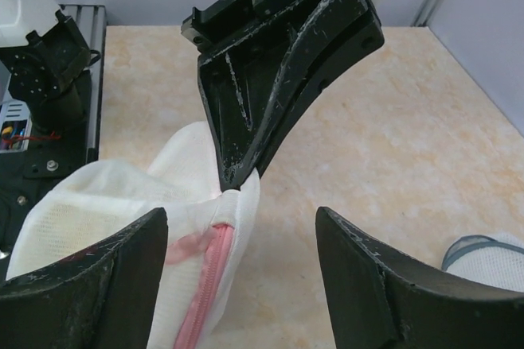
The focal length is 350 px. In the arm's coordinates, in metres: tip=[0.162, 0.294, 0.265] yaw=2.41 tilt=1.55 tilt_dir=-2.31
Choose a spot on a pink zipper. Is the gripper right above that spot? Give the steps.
Pink zipper: at (221, 238)
Going straight down, the gripper lands at: (236, 236)
Error right in the image ≈ -0.006 m
Error up in the image ≈ 0.000 m
Image right, in the arm's axes = (cos(yaw), sin(yaw)) = (cos(2.41), sin(2.41)) = (-0.744, 0.668)
Image up, in the arm's axes = (-sin(yaw), cos(yaw)) = (-0.668, -0.744)
Move = error right * image right + error up * image up = -0.006 * (-0.744, 0.668) + 0.000 * (-0.668, -0.744) = (0.004, -0.004) m
New position = tip + move = (0.162, 0.294) + (0.004, -0.004) = (0.166, 0.290) m
Distance to move = sqrt(0.004^2 + (-0.004)^2) = 0.006 m
Lined up (within 0.02 m)? 0.006 < 0.02, so yes
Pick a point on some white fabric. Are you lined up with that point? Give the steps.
White fabric: at (83, 216)
Going straight down, the gripper lands at: (236, 236)
Error right in the image ≈ -0.088 m
Error up in the image ≈ 0.030 m
Image right, in the arm's axes = (cos(yaw), sin(yaw)) = (cos(2.41), sin(2.41)) = (-0.744, 0.668)
Image up, in the arm's axes = (-sin(yaw), cos(yaw)) = (-0.668, -0.744)
Move = error right * image right + error up * image up = -0.088 * (-0.744, 0.668) + 0.030 * (-0.668, -0.744) = (0.045, -0.081) m
New position = tip + move = (0.162, 0.294) + (0.045, -0.081) = (0.207, 0.213) m
Distance to move = sqrt(0.045^2 + (-0.081)^2) = 0.093 m
Lined up (within 0.02 m)? 0.093 >= 0.02, so no
